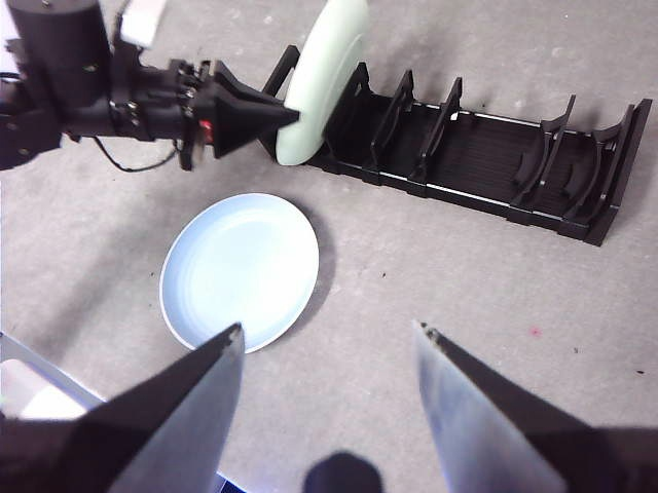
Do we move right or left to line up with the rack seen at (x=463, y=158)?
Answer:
Right.
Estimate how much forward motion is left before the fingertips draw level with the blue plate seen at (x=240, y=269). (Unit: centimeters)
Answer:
About 39.6 centimeters.
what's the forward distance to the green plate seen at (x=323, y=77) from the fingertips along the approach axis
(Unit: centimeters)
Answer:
About 33.0 centimeters.
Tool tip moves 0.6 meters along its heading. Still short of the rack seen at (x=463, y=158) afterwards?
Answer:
No.
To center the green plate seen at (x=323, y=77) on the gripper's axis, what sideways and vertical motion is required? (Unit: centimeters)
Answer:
Left by 1.2 centimeters; up by 6.2 centimeters.
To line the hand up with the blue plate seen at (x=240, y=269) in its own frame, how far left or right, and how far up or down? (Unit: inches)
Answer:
Left by 4.6 inches; down by 6.2 inches.
